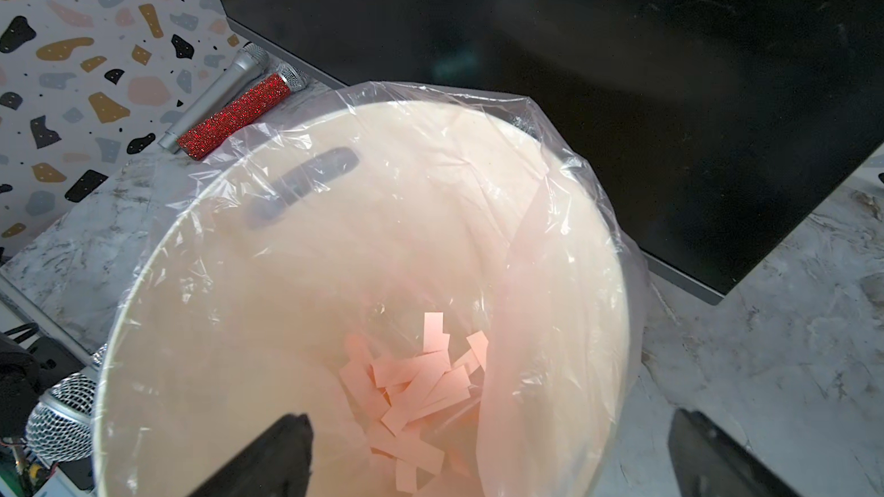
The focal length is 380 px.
Let me know the depth of the narrow pink sticky note at pixel <367, 397>. Approx. 33.9 cm.
Estimate the left/right move needed to align the gripper with the narrow pink sticky note at pixel <367, 397>. Left: 11.5 cm.
